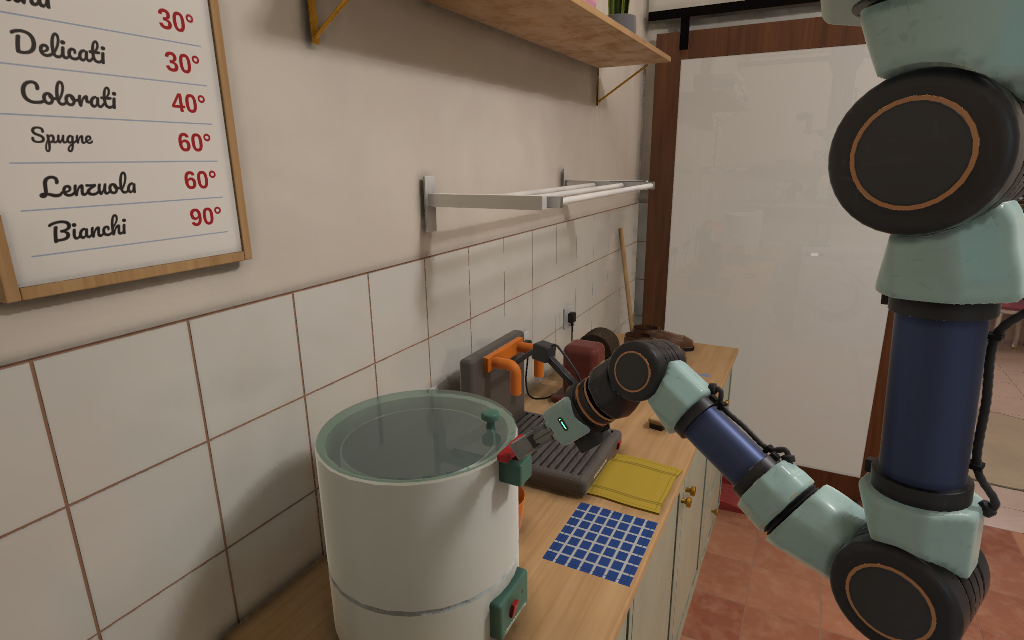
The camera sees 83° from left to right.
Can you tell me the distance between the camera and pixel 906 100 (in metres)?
0.393

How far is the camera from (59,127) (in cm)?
68.1

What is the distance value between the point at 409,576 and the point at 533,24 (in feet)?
4.380

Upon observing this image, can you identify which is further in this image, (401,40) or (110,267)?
(401,40)

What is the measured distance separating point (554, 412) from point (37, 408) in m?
0.633

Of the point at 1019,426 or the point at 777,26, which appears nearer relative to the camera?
the point at 777,26

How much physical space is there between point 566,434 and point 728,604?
1872 mm

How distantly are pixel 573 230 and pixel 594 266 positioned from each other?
1.020 ft

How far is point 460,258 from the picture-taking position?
151.7 cm

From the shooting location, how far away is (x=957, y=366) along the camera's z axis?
427mm

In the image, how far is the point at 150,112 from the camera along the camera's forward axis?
770 mm

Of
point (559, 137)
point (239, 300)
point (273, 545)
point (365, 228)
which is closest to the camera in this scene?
point (239, 300)

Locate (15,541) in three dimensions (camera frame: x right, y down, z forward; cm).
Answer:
(-60.1, 26.8, 69.9)

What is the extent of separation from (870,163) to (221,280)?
878mm

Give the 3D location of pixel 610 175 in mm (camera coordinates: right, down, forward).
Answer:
(436, -640, 2556)

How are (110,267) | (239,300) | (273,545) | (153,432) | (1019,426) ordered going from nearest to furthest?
(110,267) < (153,432) < (239,300) < (273,545) < (1019,426)

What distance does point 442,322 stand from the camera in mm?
1475

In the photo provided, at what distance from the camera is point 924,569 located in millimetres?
450

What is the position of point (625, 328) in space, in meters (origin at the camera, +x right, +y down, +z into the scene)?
(0.595, 0.045, 3.025)

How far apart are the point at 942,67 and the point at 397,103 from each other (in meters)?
1.054

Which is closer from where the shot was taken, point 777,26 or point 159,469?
point 159,469

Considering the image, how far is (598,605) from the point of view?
103.8 cm

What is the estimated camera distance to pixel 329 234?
3.639 feet
